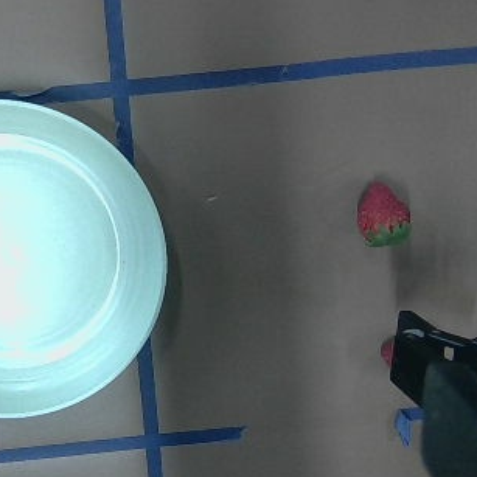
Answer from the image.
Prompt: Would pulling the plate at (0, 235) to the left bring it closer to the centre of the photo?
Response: No.

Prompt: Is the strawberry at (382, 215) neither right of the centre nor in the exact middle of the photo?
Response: No.

